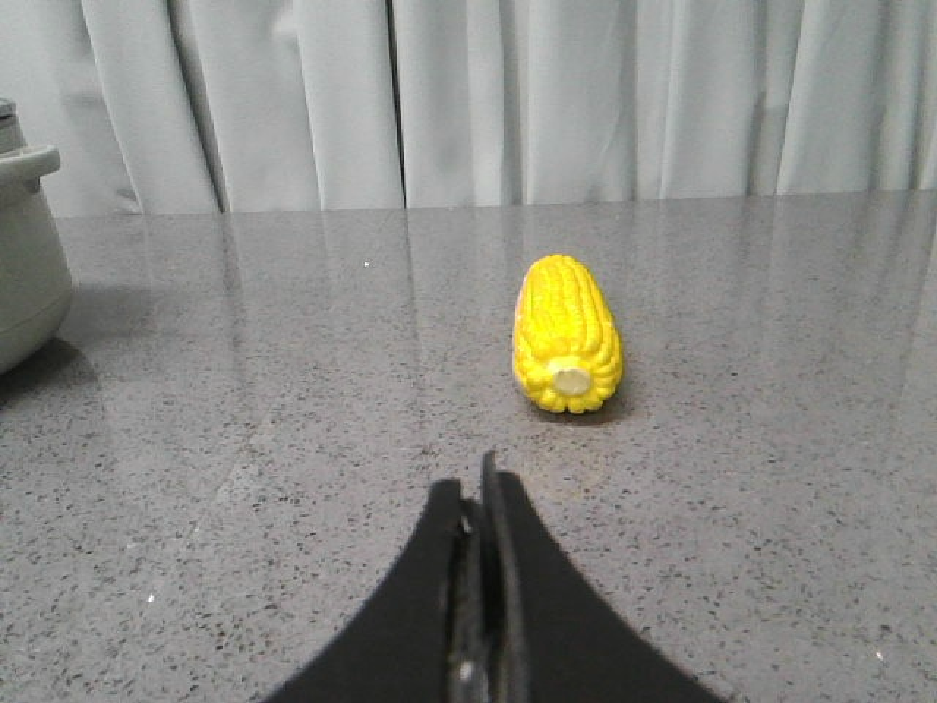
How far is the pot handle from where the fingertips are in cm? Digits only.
32.8
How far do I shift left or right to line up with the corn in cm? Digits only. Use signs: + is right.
+4.3
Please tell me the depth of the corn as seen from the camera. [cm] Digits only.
32.8
